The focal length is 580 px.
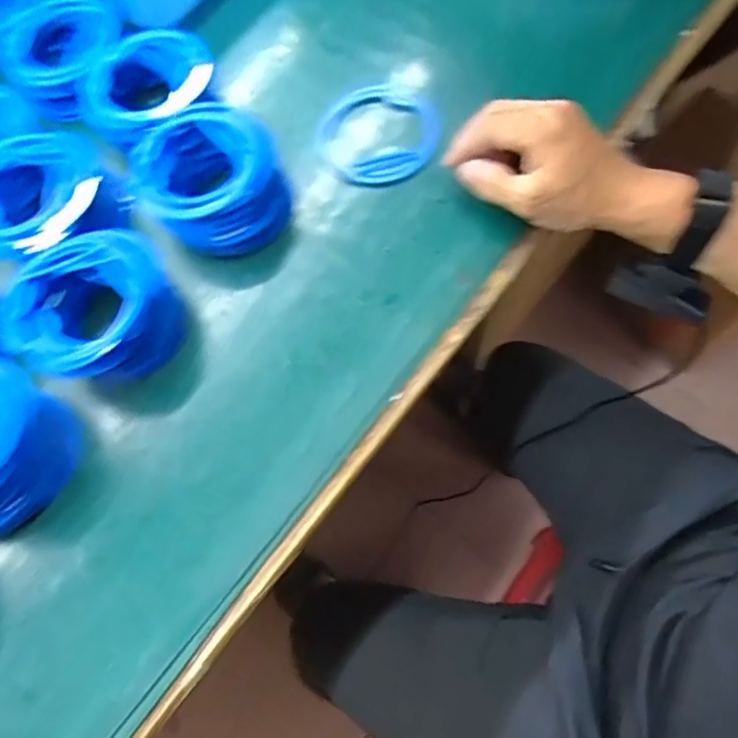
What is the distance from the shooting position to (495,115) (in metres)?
0.400

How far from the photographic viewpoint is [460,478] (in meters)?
1.119

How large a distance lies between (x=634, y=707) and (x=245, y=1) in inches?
26.01

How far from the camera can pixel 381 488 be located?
1.110m

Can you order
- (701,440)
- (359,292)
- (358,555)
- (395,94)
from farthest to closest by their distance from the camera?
(358,555)
(701,440)
(395,94)
(359,292)

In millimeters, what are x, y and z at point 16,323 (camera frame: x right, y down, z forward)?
(-241, -31, 399)

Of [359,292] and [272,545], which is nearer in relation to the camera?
[272,545]

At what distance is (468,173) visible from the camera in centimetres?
42.2

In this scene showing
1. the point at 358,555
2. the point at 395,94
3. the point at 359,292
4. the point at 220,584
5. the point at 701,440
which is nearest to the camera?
the point at 220,584

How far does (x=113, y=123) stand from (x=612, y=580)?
1.846 ft

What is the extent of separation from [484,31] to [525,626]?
0.554m

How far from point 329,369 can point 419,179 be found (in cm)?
17.5

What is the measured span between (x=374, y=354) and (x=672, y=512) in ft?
1.089

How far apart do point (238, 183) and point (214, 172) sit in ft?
0.243

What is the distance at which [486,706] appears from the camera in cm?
50.1

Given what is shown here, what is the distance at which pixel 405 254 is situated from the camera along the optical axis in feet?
1.446

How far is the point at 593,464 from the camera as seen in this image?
60.0 cm

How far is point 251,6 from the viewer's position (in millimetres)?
537

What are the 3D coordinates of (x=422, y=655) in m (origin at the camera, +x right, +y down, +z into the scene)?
(0.049, 0.265, 0.534)

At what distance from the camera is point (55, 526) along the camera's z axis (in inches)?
15.83

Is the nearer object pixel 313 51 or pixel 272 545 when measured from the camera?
pixel 272 545

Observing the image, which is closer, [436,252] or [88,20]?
[436,252]

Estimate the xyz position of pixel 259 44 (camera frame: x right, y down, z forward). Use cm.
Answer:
(-10.0, -29.6, 53.3)
